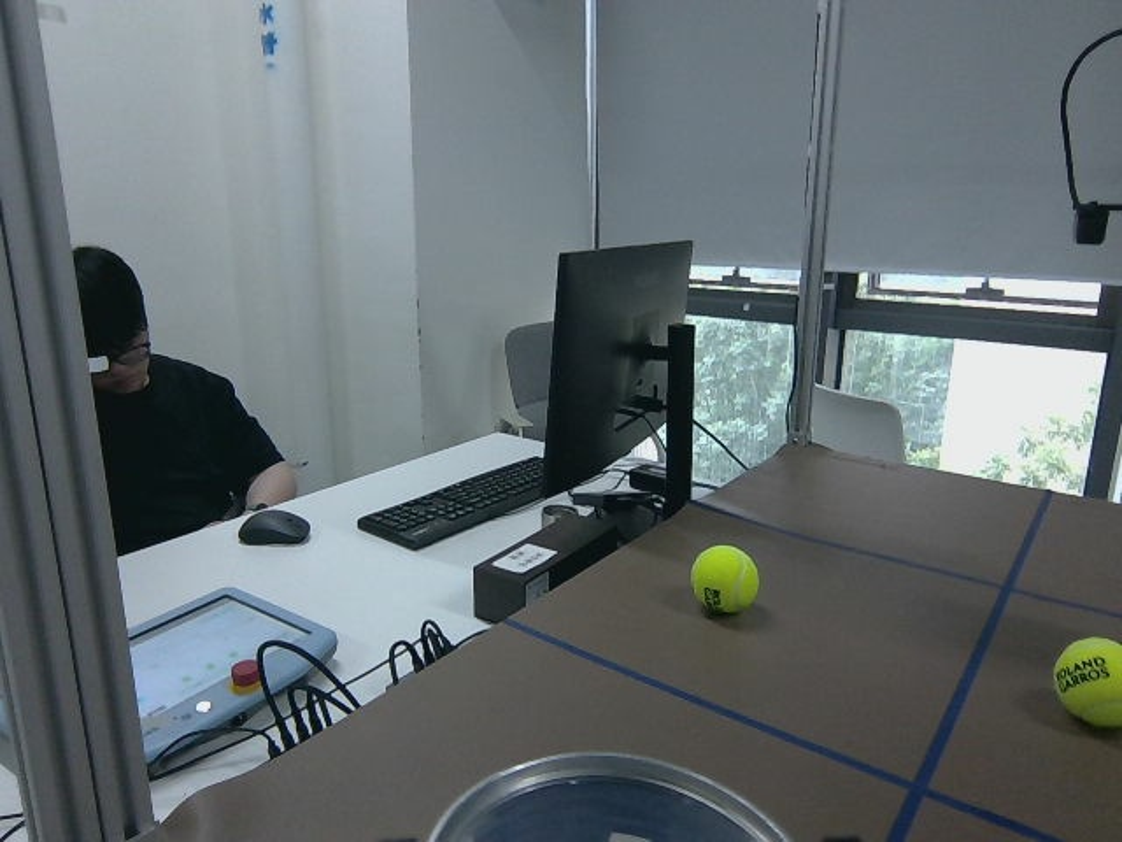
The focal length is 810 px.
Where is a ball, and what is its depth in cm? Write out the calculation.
Location: (1089, 667)
Opposite edges: (1087, 639), (1087, 721)
Size in pixels = 721 - 639 = 82 px
True size ≈ 6.7 cm
Distance = focal length * true size / size in pixels = 810 * 6.7 / 82 = 66.2 cm
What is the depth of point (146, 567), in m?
1.197
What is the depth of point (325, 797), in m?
0.578
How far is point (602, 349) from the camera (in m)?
1.108
